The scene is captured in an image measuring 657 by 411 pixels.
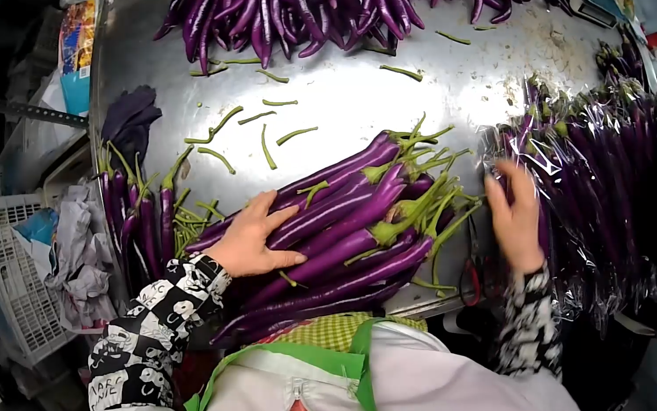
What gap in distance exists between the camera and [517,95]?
45.7 cm

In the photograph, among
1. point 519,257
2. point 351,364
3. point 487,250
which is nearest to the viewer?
point 351,364

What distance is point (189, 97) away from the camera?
47.7 cm

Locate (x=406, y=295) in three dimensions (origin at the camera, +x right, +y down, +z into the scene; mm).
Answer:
(151, 172, 485)

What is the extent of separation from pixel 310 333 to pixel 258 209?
202 millimetres

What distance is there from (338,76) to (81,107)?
813 mm

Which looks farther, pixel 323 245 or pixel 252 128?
pixel 252 128

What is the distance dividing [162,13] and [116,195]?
46.5 centimetres

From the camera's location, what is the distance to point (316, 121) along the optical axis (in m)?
0.471

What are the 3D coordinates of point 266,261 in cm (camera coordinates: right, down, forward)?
(-8.0, 7.2, 33.9)

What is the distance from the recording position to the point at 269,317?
0.388m

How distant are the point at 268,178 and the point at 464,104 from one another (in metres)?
0.405

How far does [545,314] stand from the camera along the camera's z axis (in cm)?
25.9

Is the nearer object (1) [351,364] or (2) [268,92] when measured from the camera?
(1) [351,364]

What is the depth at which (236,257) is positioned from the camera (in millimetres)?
329

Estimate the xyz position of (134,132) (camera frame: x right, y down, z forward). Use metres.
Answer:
(-0.412, -0.161, 0.458)

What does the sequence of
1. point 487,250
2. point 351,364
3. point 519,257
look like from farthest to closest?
1. point 487,250
2. point 519,257
3. point 351,364

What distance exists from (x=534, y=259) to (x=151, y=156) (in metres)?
0.716

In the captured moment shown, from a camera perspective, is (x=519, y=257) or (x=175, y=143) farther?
(x=175, y=143)

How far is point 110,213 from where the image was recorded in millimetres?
482

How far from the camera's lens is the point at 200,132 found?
476mm

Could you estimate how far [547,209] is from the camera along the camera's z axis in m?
0.359

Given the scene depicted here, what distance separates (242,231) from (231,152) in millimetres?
192
